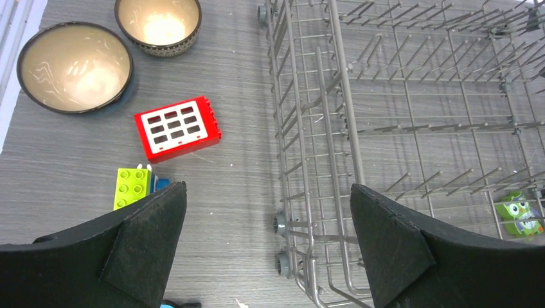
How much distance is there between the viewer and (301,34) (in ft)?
1.563

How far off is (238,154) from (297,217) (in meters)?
0.125

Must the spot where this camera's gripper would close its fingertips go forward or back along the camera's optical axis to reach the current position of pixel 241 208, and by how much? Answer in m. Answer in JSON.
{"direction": "forward", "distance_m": 0.238}

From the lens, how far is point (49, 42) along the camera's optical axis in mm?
334

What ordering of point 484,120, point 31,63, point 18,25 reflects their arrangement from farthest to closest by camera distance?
point 484,120 → point 18,25 → point 31,63

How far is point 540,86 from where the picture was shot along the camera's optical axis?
1.780 ft

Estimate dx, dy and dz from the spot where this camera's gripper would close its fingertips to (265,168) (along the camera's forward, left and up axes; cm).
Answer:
(25.8, 0.8, -0.1)

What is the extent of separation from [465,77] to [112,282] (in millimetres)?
614

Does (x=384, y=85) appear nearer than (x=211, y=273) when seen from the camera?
No

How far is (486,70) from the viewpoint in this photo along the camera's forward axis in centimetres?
53.0

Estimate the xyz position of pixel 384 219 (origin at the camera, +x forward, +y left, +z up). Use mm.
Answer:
(104, -42, -24)

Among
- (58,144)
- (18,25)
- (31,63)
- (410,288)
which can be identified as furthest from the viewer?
(18,25)

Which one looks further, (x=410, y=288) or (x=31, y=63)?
(x=31, y=63)

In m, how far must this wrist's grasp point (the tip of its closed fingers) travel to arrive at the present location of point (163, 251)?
0.059

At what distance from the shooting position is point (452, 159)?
0.468 m

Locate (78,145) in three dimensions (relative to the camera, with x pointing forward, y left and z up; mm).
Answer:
(368, 260, 14)

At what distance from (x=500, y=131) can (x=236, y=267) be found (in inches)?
20.46

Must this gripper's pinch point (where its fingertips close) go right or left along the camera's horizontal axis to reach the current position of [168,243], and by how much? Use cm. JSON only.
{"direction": "left", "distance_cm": 4.3}

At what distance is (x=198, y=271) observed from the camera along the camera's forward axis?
14.08 inches

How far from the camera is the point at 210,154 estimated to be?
398 millimetres

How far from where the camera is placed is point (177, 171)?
1.258ft

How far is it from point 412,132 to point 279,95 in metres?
0.234

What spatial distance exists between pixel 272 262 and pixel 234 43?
0.341m

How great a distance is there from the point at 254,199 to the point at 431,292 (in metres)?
0.327

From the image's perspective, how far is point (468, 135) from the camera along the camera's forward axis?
0.486m

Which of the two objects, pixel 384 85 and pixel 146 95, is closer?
pixel 146 95

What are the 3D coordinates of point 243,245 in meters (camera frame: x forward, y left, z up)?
(0.375, 0.039, -0.121)
